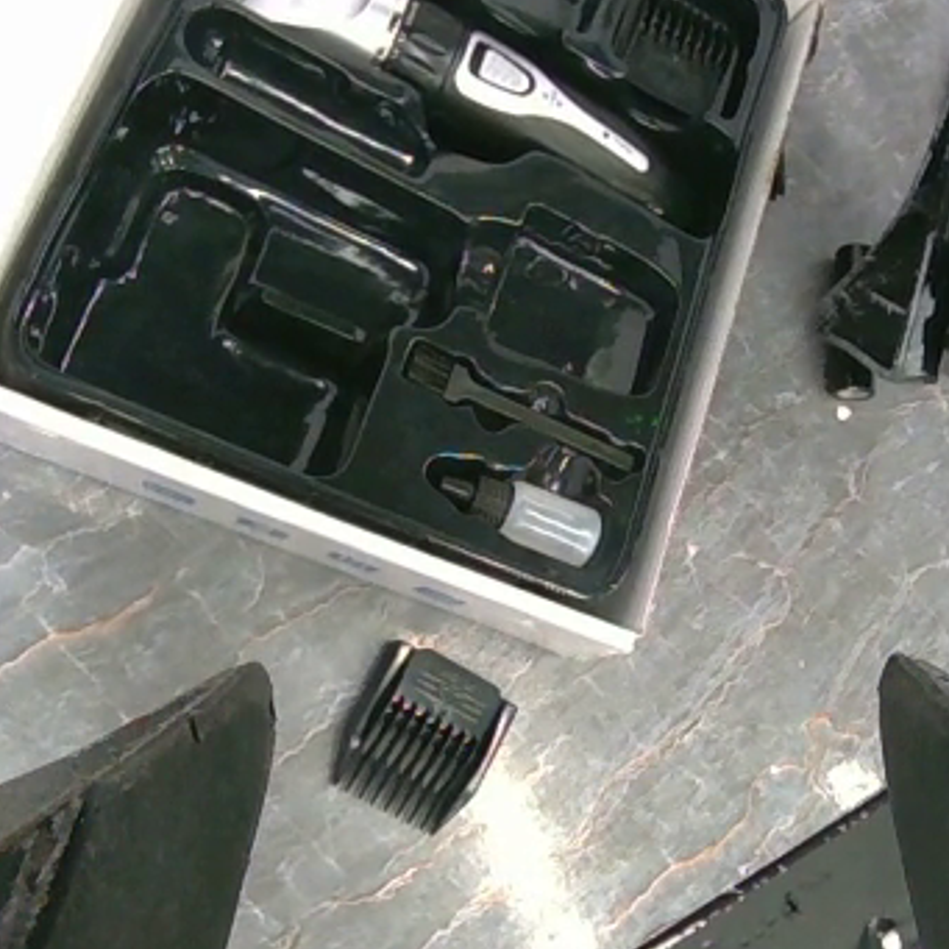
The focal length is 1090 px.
How far forward must the end effector still travel before its fingertips draw level with the slim black-and-silver clipper at (410, 34)?

Around 271mm to go.

How far is the black tray at (212, 257) from my fingertips?

Something like 265mm.

What's the sideways correction so the jaws line up with the slim black-and-silver clipper at (410, 34)?

It comes to 55mm to the left.

